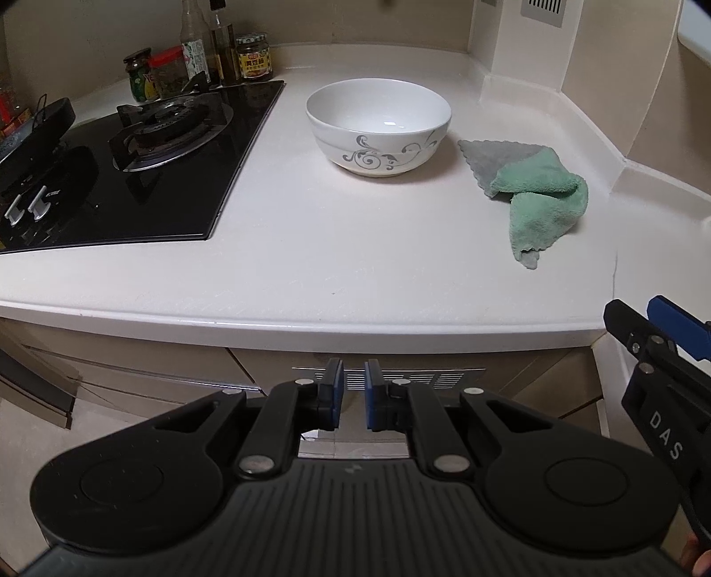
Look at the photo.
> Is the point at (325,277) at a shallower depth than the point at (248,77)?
Yep.
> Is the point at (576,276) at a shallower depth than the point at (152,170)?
Yep.
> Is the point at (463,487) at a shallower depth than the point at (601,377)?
Yep.
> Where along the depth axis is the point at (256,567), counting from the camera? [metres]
0.03
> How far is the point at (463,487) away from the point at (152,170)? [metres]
0.47
